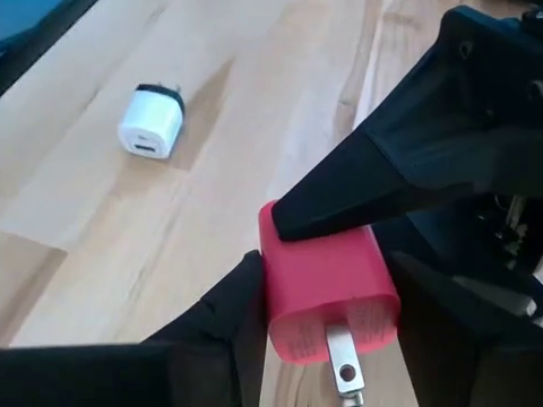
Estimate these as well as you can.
depth from camera for pixel x=299, y=380
Tell me briefly.

18.2 cm or so.

does pixel x=501, y=187 exceed 20 cm in distance from the camera
Return a boolean.

False

Is it more than 23 cm from the camera to pixel x=335, y=231? Return a boolean.

False

Can you tell me which is farther away, pixel x=210, y=282 or pixel x=285, y=167? Answer in a sentence.

Pixel x=285, y=167 sits farther back.

What's the depth of pixel x=86, y=340 in this frame? Tell me briefly.

18.3 cm.

Find the distance between pixel x=335, y=231 and pixel x=210, y=282. Tell me briefly.

Estimated: 12.3 cm.

